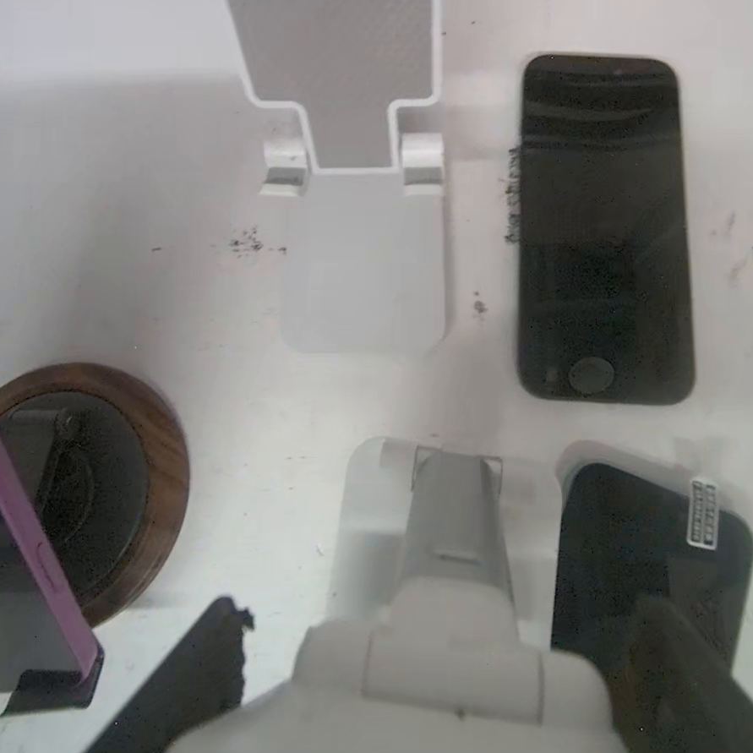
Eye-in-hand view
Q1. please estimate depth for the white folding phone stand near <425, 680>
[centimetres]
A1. 7.8 cm from the camera.

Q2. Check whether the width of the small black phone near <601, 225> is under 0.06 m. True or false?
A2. false

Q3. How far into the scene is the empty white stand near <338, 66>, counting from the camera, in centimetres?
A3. I'd estimate 18.2 cm.

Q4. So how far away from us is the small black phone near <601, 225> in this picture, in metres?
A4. Looks like 0.245 m.

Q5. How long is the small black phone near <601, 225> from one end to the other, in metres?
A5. Roughly 0.148 m.

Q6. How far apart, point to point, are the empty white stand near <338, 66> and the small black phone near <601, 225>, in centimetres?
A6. Around 12.6 cm.

